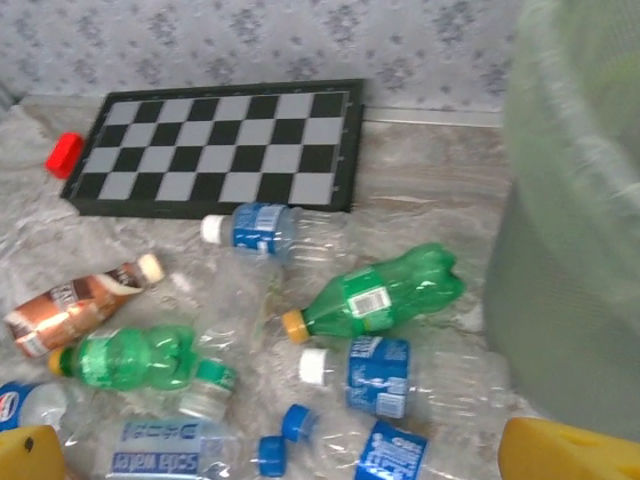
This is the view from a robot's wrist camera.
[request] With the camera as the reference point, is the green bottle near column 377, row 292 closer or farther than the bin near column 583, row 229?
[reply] Farther
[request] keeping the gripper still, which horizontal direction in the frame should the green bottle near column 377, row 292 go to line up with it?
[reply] Left
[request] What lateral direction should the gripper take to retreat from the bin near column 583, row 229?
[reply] Left
